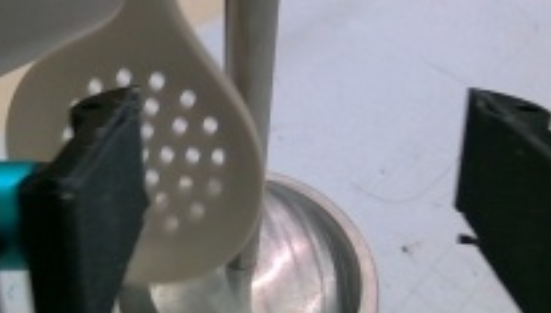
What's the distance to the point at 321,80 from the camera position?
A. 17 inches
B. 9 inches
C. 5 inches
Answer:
A. 17 inches
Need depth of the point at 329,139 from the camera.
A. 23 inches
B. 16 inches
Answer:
B. 16 inches
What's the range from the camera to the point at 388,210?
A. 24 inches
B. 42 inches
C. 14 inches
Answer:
C. 14 inches
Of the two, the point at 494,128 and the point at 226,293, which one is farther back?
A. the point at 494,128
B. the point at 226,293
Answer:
B. the point at 226,293
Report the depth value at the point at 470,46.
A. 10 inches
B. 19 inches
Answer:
B. 19 inches
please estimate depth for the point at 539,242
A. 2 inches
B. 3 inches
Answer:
B. 3 inches
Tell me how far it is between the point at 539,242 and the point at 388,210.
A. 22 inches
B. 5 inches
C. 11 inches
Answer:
C. 11 inches
